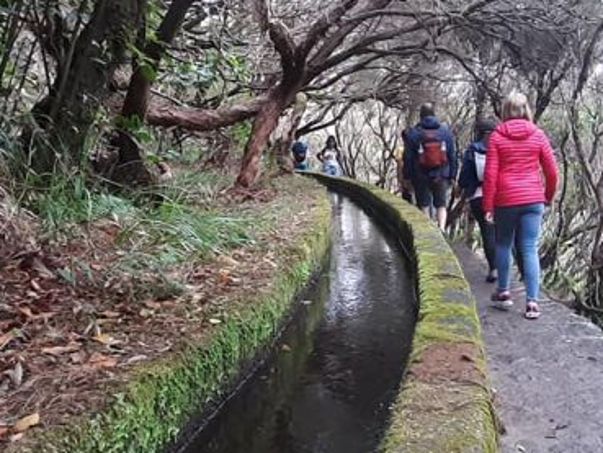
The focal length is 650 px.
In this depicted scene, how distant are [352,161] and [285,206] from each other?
67.0 feet

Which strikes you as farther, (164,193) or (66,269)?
(164,193)

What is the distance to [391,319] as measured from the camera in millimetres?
5831

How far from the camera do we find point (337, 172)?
22.1 m

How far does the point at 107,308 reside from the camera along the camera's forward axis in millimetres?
3847

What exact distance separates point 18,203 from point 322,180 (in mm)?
12563

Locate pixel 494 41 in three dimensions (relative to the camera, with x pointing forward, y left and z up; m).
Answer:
(9.66, -2.89, 2.78)

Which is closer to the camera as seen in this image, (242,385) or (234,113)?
(242,385)

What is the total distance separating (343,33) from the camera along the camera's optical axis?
29.0ft

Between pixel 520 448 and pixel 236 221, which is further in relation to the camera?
pixel 236 221

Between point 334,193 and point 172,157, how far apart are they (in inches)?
167

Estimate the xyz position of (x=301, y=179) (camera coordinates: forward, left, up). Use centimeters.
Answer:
(1479, 0, 109)

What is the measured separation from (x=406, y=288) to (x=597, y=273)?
3779 millimetres

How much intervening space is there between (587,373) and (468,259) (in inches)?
143

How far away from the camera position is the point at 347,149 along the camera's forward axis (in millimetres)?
29602

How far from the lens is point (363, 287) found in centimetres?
710

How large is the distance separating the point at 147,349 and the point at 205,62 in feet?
19.0

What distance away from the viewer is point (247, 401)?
13.7 feet

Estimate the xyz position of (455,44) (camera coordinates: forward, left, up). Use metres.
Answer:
(10.81, -2.58, 3.05)

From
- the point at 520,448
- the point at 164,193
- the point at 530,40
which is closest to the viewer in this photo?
the point at 520,448

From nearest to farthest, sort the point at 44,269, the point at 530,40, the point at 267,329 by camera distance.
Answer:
1. the point at 44,269
2. the point at 267,329
3. the point at 530,40

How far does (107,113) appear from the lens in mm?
5692

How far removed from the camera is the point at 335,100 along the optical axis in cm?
1743
